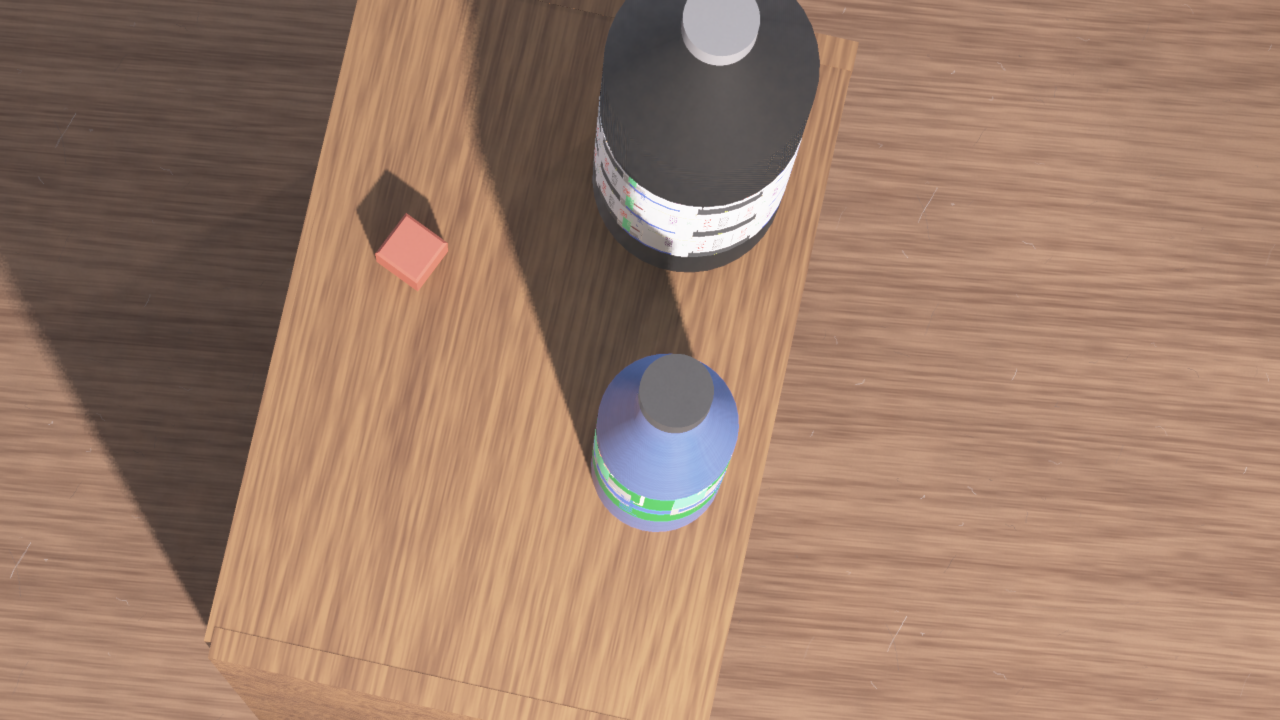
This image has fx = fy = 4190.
Question: How far does the block at (x=411, y=252) lie from the point of view of this shot? Don't use digits.
Answer: Six feet

Question: Compute the depth of pixel (x=1244, y=135) in camera coordinates. Don't use digits.
Answer: Eight feet

Question: Pixel (x=575, y=83) nearer to the lens than pixel (x=685, y=401)?
Answer: Nope

Question: Checking: how far is the bottle at (x=663, y=441) from my camera right now? Don't use digits.
Answer: Six feet

Question: Report the depth value at pixel (x=525, y=623). Don't use digits.
Answer: Six feet

Question: Pixel (x=251, y=706) is how far from the camera? Don't use digits.
Answer: Seven feet

Question: How far away does pixel (x=537, y=539) sit from the point where this was shot? Don't use digits.
Answer: Six feet

Question: How far is pixel (x=251, y=706) located from pixel (x=378, y=431)? Don't use digits.
Answer: One foot

